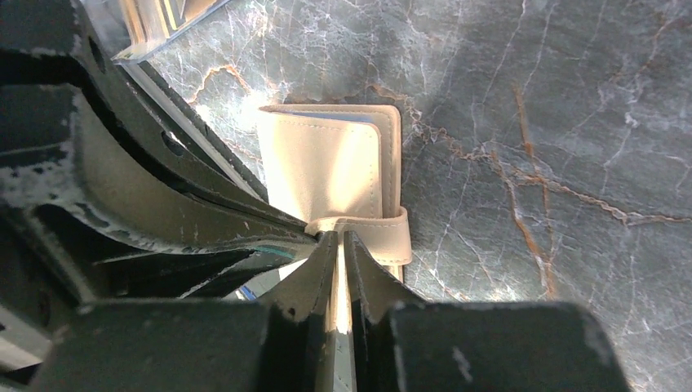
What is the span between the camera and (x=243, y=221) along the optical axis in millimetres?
115

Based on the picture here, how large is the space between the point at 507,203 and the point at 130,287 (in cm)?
12.6

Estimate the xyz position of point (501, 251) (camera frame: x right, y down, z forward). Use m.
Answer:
(0.056, 0.019, 0.126)

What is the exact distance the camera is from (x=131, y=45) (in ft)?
0.731

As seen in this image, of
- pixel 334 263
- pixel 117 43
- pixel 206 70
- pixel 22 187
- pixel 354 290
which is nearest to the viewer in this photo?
pixel 22 187

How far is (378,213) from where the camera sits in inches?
5.59

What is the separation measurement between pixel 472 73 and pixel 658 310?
0.292 feet

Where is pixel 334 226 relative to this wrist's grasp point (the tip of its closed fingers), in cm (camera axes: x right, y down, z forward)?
(-0.3, -0.5, 0.1)

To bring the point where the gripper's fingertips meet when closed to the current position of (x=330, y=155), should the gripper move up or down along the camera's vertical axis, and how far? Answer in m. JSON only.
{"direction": "up", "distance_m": 0.034}

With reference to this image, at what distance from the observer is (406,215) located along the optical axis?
14.4 cm

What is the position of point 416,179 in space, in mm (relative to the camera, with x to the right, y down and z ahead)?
(29, -7, 140)

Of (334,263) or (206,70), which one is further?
(206,70)

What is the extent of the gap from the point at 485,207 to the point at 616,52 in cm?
5.8

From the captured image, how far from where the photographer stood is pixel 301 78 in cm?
16.5

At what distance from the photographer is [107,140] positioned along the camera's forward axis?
65 mm

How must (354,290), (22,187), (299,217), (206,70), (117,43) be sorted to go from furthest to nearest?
(117,43), (206,70), (299,217), (354,290), (22,187)

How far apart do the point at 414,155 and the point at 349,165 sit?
0.026m

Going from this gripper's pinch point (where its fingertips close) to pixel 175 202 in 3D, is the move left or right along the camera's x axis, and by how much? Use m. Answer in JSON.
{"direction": "left", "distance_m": 0.041}

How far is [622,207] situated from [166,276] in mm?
140

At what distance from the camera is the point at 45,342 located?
0.210ft

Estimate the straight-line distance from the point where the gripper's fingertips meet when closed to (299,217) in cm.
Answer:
2.8

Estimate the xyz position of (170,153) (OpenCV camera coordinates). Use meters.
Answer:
(-0.048, -0.012, 0.097)

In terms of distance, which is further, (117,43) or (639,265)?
(117,43)

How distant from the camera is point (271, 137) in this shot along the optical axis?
0.165 metres

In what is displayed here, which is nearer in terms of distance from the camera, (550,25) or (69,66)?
(69,66)

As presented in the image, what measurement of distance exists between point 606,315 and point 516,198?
0.045m

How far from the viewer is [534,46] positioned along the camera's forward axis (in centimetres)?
10.1
